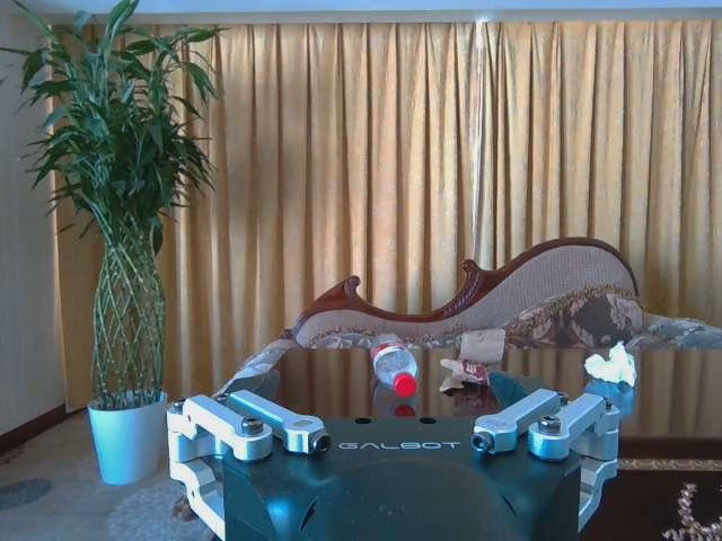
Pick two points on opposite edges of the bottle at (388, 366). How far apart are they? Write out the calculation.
Physical span ~ 7.1 cm
Edges: (373, 369), (416, 362)
Span in pixels = sqrt((416 - 373)**2 + (369 - 362)**2) = 44 px
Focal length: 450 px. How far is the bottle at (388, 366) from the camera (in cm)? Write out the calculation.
Distance = focal length * physical span / span in pixels = 450 * 7.1 / 44 = 72.6 cm
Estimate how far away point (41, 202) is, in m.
2.517
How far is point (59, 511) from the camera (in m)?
1.751
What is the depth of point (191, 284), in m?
2.663
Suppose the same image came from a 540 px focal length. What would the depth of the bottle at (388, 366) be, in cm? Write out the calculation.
Distance = focal length * physical span / span in pixels = 540 * 7.1 / 44 = 87.1 cm
